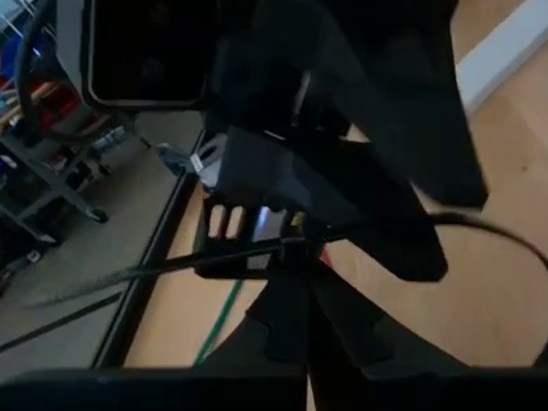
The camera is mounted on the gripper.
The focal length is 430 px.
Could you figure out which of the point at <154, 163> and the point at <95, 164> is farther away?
point at <95, 164>

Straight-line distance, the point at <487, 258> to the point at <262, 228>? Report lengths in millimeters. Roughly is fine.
127

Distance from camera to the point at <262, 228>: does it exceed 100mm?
yes

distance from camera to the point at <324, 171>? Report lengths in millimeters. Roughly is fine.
128

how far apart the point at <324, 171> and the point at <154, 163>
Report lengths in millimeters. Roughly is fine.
3452

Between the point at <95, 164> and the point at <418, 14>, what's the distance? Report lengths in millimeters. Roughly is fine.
4237

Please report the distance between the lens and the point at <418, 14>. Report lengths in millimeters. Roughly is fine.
124

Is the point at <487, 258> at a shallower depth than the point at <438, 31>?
no

